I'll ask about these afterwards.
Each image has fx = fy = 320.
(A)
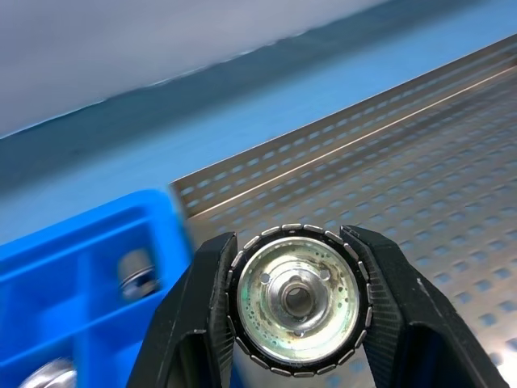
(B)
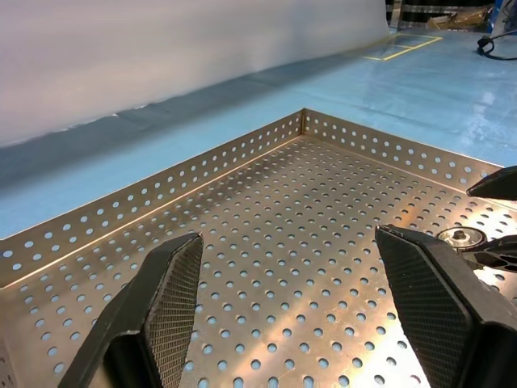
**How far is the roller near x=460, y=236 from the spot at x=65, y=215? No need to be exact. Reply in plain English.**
They're about 321 millimeters apart.

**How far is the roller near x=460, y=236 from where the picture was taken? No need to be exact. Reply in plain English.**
Around 249 millimeters.

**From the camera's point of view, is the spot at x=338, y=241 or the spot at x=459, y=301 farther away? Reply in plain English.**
I think the spot at x=338, y=241.

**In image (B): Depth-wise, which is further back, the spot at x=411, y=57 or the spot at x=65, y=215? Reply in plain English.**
The spot at x=411, y=57, by depth.

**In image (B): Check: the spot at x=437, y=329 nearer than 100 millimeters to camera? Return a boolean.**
True

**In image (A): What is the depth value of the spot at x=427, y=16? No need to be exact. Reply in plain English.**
The depth is 477 millimeters.

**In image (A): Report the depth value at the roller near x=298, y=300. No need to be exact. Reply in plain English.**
Maybe 84 millimeters.

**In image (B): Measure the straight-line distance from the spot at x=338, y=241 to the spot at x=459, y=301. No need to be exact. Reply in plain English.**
Straight line: 213 millimeters.

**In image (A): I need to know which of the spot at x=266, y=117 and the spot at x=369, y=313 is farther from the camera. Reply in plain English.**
The spot at x=266, y=117.

